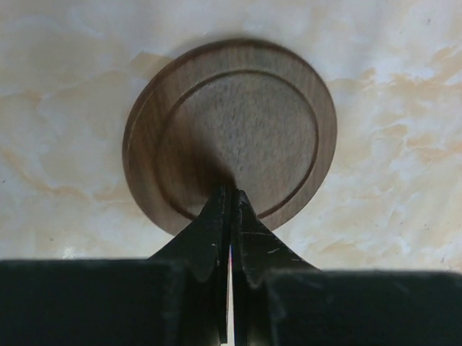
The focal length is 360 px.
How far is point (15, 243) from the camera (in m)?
0.14
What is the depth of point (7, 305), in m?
0.03
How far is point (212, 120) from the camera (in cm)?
13.8
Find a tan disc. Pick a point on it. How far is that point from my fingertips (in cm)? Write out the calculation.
Where the fingertips would meet: pixel (229, 199), depth ≈ 14.9 cm
Tan disc: pixel (231, 125), depth ≈ 14.1 cm
Forward = object depth − fingertip depth = 14.1 − 14.9 = -0.8 cm
Right of the fingertips ≈ 0.1 cm
Down from the fingertips ≈ -3.0 cm
Straight-line distance = √(forward² + right² + down²) = √((-0.8)² + 0.1² + (-3.0)²) = 3.1 cm
